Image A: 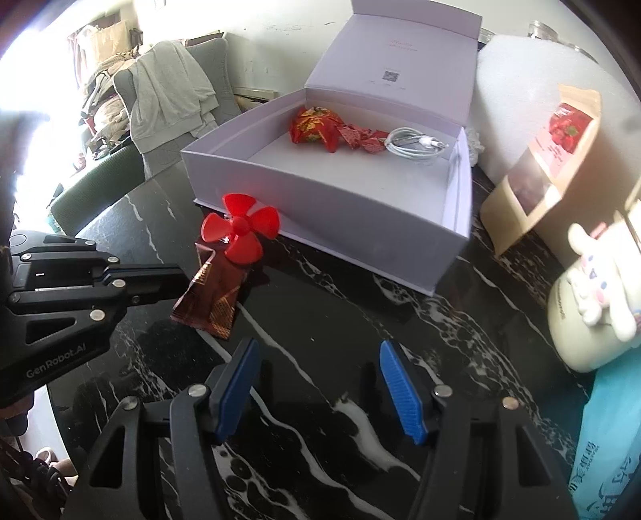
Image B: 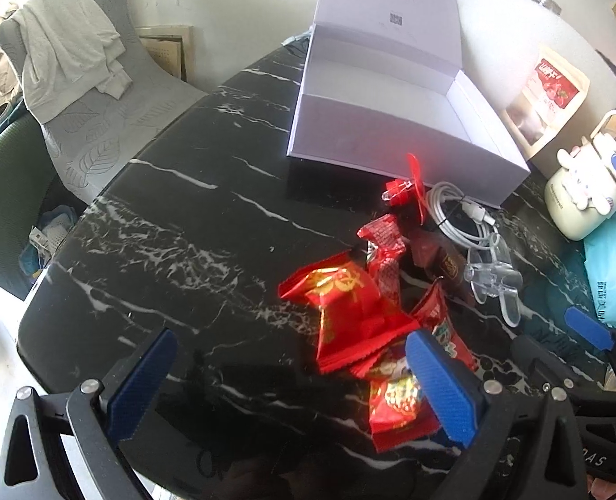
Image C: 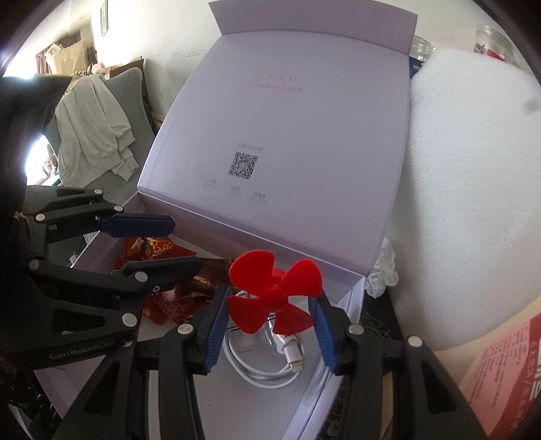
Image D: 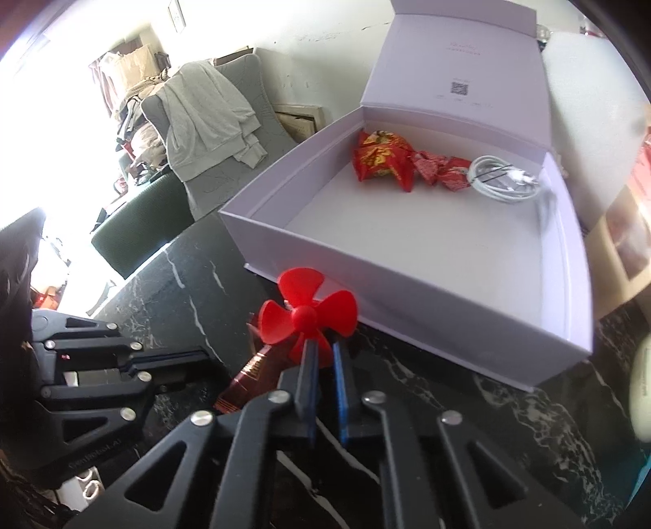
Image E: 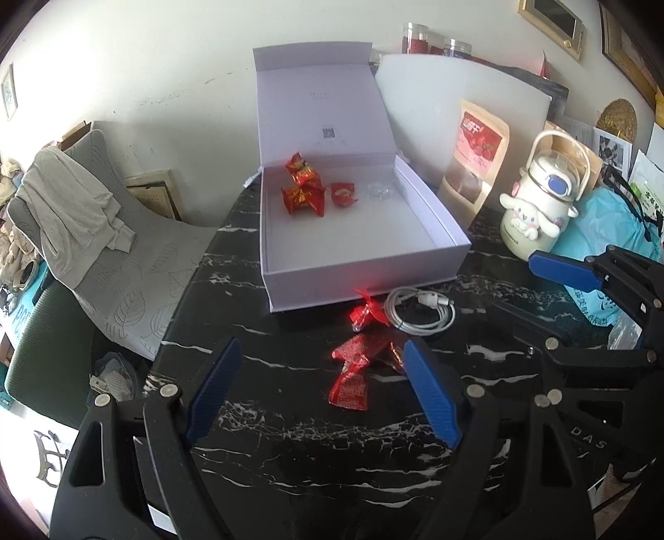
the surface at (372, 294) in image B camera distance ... 4.9 inches
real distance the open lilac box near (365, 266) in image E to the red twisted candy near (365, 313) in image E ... 1.7 inches
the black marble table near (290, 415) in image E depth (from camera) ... 7.6 inches
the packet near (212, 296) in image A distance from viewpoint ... 5.6 inches
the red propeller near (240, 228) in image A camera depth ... 6.0 inches
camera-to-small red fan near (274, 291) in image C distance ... 3.9 inches
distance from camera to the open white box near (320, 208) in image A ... 5.8 inches
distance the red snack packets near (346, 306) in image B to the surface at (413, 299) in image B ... 2.9 inches
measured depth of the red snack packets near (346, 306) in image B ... 4.8 inches
